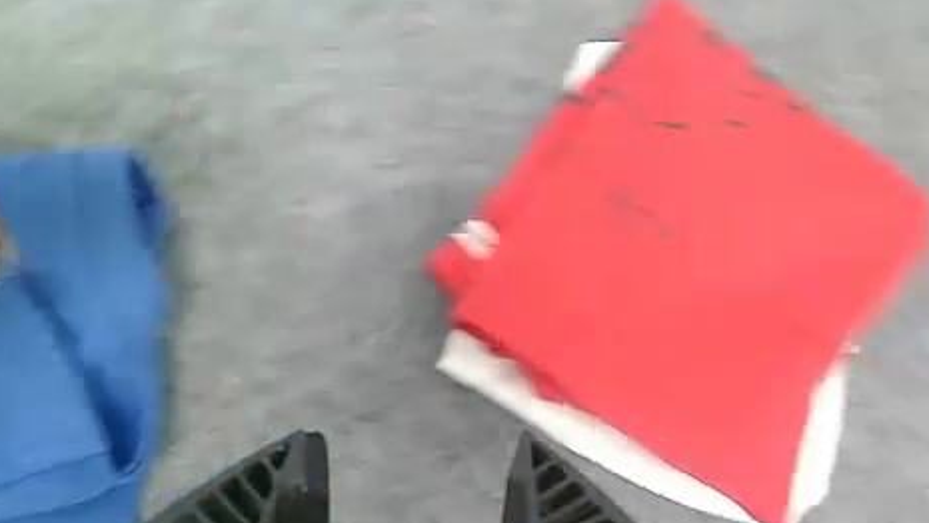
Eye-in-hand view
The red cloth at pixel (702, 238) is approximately 6 inches in width.
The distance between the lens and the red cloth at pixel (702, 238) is 14 inches.
